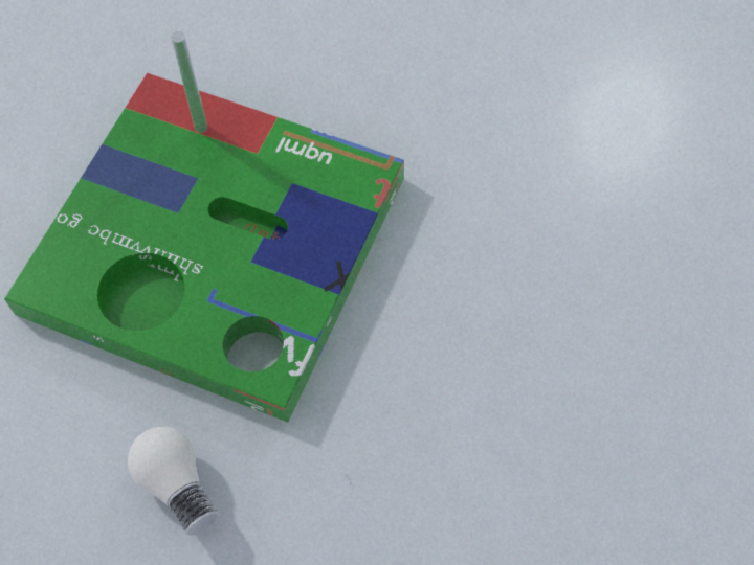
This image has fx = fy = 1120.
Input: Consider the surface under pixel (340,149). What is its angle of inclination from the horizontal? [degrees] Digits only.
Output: 0
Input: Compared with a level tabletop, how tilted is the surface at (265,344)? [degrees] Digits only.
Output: 0
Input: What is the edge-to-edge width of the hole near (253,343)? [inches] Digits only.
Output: 0.8
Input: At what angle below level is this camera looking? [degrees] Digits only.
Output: 63
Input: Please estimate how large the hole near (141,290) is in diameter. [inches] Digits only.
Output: 1.2
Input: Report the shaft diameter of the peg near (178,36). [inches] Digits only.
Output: 0.2
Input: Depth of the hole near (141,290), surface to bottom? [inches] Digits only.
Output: 0.3
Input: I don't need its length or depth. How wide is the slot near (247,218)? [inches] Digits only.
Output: 0.4
